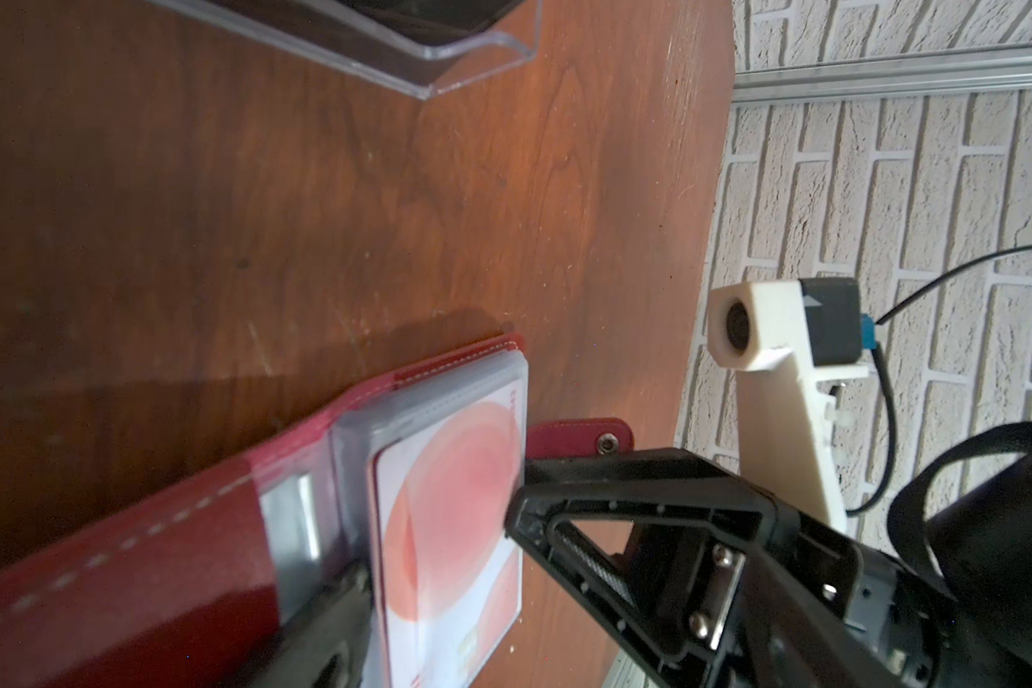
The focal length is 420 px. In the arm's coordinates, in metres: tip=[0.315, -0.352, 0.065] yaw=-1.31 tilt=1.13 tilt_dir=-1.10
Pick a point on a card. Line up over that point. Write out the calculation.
Card: at (443, 479)
Going straight down, the gripper lands at: (441, 530)
Gap right in the image ~ 0.002 m
Gap up in the image ~ 0.013 m
Image right, in the arm's axes = (cos(yaw), sin(yaw)) = (cos(-1.31), sin(-1.31)) = (0.258, -0.966)
Image up, in the arm's axes = (-sin(yaw), cos(yaw)) = (0.966, 0.258)
Move = gap right * image right + gap up * image up = 0.002 * (0.258, -0.966) + 0.013 * (0.966, 0.258) = (0.013, 0.001) m
Target = tip + move = (0.315, -0.352) + (0.013, 0.001) = (0.328, -0.351) m
Distance to move = sqrt(0.013**2 + 0.001**2) = 0.013 m
Already lined up (within 0.02 m)? 0.013 < 0.02, so yes
